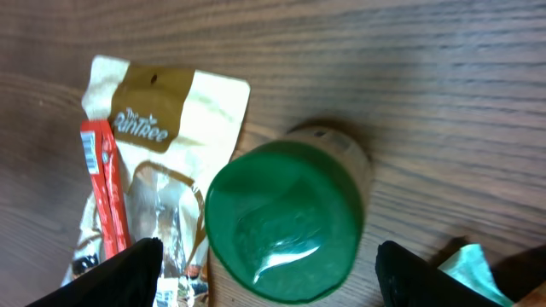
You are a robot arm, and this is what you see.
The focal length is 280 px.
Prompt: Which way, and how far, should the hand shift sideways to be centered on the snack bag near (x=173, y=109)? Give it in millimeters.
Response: Estimate: 71 millimeters left.

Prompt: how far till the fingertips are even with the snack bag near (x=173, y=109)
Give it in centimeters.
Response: About 12.4 centimeters, forward only.

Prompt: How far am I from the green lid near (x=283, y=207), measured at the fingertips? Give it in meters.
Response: The fingertips are 0.017 meters from the green lid near (x=283, y=207).

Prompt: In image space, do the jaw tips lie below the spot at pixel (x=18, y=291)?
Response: No.

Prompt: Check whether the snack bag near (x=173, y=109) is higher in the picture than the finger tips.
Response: Yes.

